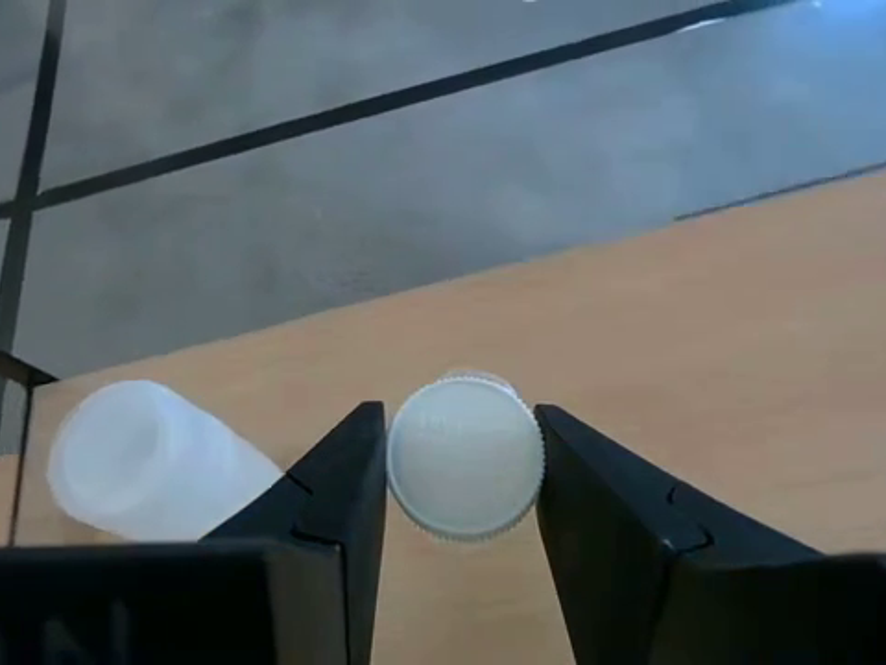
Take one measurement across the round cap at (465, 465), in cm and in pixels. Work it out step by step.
True span ≈ 2.7 cm
Edges: (465, 377), (465, 540)
Span in pixels = 540 - 377 = 163 px
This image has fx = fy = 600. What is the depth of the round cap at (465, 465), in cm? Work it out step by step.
Distance from the camera = focal length × true span / span in pixels = 600 × 2.7 / 163 = 9.9 cm
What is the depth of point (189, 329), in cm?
141.3
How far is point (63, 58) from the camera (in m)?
2.04
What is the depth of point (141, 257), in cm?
154.0
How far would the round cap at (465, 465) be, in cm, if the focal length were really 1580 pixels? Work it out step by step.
Distance from the camera = focal length × true span / span in pixels = 1580 × 2.7 / 163 = 26.2 cm
